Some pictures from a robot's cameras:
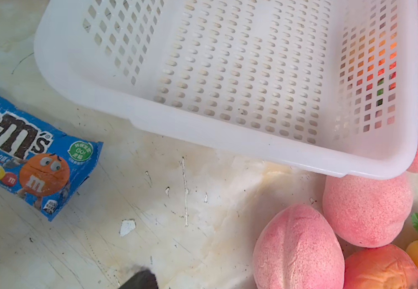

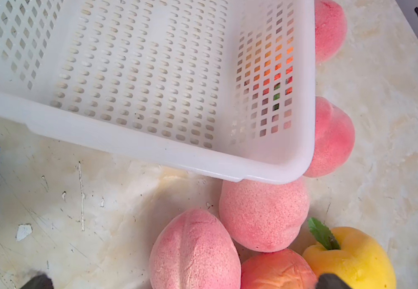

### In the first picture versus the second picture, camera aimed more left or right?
Left

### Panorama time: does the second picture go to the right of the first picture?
Yes

